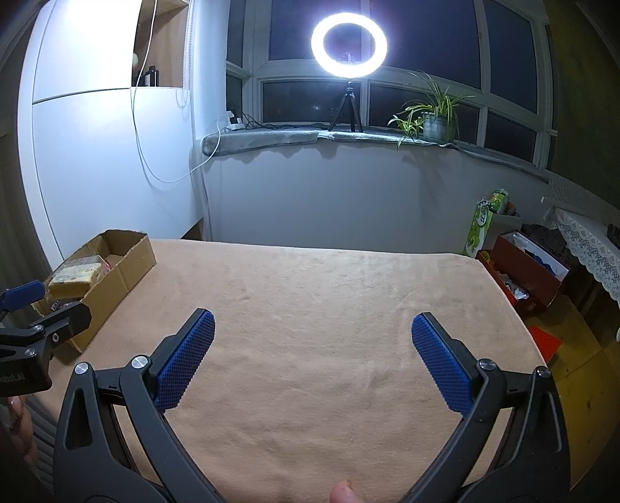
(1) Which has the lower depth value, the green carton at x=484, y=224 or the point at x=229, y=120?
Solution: the green carton at x=484, y=224
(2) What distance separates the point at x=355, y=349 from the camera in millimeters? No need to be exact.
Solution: approximately 264mm
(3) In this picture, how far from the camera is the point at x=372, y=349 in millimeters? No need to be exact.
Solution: approximately 262mm
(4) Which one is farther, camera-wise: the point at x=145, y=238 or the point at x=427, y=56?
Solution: the point at x=427, y=56
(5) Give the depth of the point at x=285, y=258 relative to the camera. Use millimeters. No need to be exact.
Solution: approximately 431mm
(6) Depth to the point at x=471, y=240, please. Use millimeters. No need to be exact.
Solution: approximately 844mm
